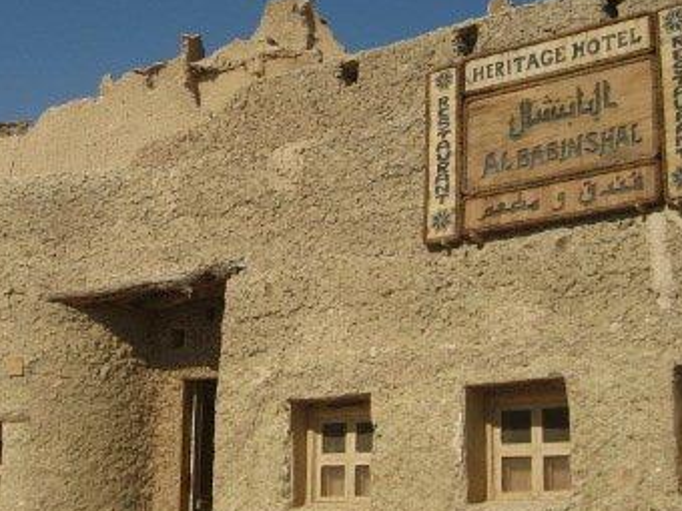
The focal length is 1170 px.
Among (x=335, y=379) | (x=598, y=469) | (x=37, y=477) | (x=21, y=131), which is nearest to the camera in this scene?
(x=598, y=469)

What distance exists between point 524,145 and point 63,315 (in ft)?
15.8

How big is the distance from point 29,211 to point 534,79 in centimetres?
537

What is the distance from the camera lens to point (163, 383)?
431 inches

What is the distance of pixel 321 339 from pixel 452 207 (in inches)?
55.2

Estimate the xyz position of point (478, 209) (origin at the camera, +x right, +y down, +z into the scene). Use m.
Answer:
(0.92, -0.31, 8.03)

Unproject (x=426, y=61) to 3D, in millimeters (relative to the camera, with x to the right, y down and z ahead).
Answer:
(620, -1424, 8622)

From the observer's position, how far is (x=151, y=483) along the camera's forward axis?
1070cm

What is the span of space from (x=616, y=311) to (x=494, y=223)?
3.44 ft

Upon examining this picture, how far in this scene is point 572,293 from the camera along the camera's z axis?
7.52 metres

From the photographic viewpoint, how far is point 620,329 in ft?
23.9

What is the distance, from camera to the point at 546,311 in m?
7.61

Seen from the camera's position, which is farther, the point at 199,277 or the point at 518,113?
the point at 199,277

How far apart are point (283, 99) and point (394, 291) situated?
2.02 m

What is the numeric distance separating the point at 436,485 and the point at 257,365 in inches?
71.3

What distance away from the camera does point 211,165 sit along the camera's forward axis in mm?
9714

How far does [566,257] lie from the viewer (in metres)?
7.61

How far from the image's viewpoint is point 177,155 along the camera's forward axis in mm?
10050

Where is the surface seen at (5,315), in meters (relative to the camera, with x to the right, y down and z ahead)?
(-3.21, 0.58, 11.01)

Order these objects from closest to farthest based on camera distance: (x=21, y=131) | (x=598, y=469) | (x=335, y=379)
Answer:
(x=598, y=469)
(x=335, y=379)
(x=21, y=131)

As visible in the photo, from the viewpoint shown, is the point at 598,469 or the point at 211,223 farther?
the point at 211,223

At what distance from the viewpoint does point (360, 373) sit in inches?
330

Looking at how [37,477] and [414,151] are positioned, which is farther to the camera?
[37,477]
